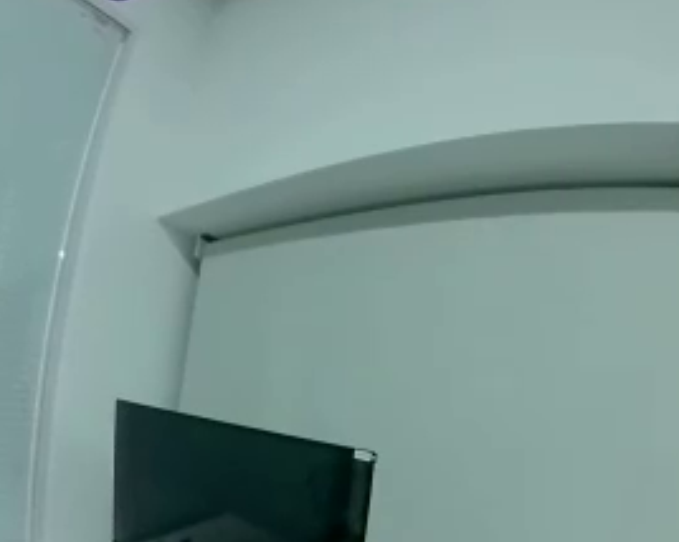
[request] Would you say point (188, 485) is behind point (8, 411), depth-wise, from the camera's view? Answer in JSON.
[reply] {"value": false}
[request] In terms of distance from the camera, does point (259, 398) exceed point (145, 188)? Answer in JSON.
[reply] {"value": false}
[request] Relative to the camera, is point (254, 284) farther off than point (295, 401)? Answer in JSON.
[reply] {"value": true}
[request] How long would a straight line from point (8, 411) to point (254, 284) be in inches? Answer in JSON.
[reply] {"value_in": 30.3}
